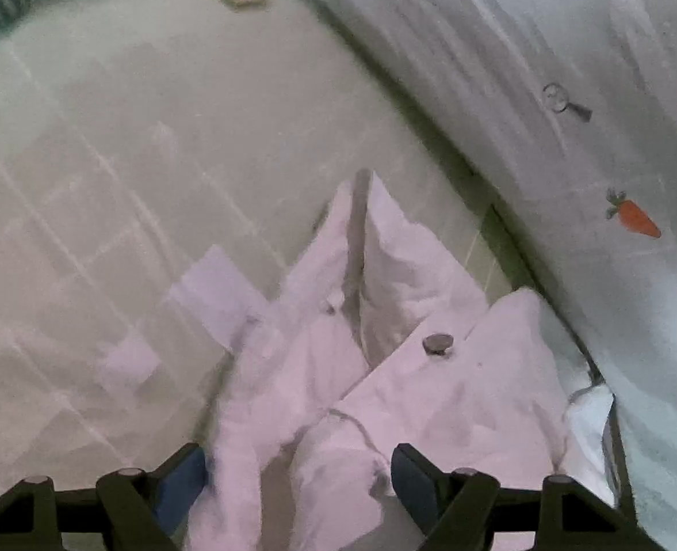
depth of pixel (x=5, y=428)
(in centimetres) 12.4 centimeters
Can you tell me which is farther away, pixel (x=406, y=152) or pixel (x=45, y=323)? pixel (x=406, y=152)
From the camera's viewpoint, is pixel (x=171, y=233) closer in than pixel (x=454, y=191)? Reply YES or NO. YES
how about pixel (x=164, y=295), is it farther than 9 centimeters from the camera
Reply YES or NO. YES
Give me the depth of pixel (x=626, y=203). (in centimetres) 36.9 centimeters
